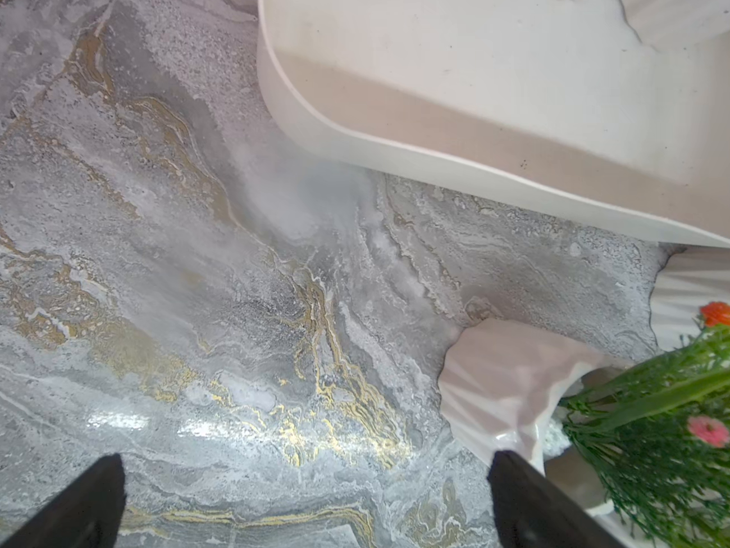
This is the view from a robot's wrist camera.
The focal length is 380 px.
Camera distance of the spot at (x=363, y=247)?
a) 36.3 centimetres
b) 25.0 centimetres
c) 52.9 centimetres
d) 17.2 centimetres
b) 25.0 centimetres

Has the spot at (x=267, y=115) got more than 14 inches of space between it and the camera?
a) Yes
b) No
b) No

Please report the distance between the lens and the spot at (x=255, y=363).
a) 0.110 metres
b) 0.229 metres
b) 0.229 metres

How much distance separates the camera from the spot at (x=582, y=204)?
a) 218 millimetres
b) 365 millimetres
a) 218 millimetres

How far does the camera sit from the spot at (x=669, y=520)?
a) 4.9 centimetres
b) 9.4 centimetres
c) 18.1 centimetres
c) 18.1 centimetres

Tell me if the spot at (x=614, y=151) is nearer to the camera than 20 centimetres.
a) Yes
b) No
b) No

